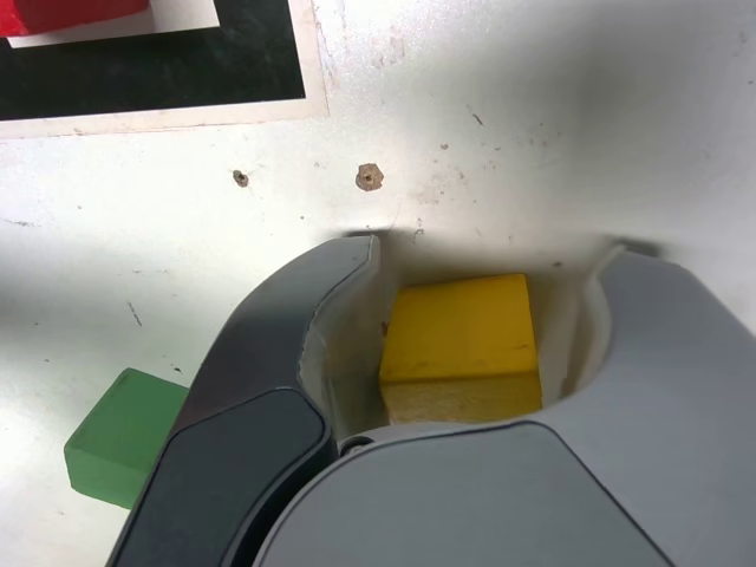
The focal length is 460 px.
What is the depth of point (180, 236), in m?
0.153
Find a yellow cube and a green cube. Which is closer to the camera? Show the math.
Yellow cube: at (461, 330), depth: about 12.4 cm
Green cube: at (117, 435), depth: about 18.2 cm
Compare the depths: 12.4 < 18.2
Closer to the camera: yellow cube
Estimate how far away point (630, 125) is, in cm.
11.0
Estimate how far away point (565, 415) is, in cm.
6.3
